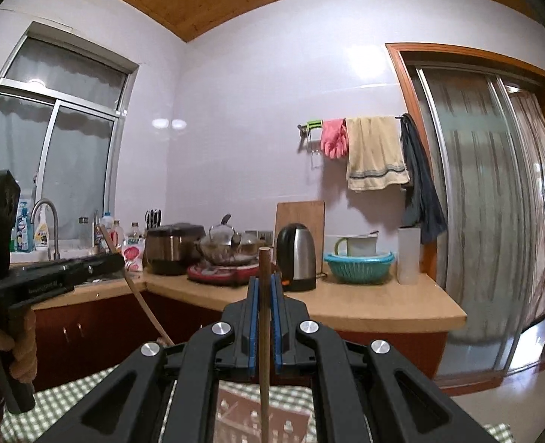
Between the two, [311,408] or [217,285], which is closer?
[311,408]

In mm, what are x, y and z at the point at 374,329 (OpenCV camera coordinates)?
(250, 260, 475)

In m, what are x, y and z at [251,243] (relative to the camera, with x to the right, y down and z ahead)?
(-0.083, 0.087, 0.922)

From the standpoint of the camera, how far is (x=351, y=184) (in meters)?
1.017

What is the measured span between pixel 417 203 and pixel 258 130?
3.167 ft

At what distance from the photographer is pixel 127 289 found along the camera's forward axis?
0.759 m

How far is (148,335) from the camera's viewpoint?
83.3 cm

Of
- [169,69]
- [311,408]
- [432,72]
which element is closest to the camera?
[311,408]

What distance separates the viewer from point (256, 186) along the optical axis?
1.301 meters

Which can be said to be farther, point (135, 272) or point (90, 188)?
point (90, 188)

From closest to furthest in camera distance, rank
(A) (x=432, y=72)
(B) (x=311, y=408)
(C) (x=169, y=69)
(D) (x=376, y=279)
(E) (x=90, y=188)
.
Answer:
(B) (x=311, y=408) < (D) (x=376, y=279) < (A) (x=432, y=72) < (E) (x=90, y=188) < (C) (x=169, y=69)

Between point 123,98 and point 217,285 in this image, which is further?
point 123,98

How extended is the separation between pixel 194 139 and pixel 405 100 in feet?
4.597

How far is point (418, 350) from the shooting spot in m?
0.436

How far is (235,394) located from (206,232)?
121.7 cm

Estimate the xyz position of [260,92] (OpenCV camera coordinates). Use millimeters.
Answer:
(-68, -829, 1317)

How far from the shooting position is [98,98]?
1.198 m

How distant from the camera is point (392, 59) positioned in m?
0.944

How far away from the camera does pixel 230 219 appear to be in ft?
4.468

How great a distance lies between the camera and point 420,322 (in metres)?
0.427

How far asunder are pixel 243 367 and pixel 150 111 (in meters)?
1.922

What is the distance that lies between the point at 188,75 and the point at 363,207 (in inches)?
70.84

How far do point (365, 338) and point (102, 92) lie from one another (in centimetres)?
216.7
